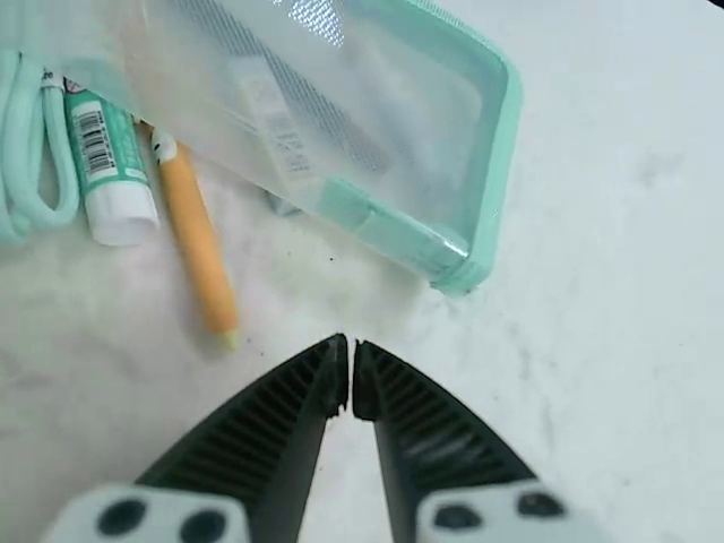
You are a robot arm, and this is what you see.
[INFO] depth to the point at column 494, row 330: 20 centimetres.
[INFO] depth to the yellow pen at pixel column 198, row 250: 16 centimetres.
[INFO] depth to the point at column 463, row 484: 8 centimetres.
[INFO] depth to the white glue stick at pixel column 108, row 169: 15 centimetres.
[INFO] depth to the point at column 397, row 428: 10 centimetres.
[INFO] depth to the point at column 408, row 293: 19 centimetres.
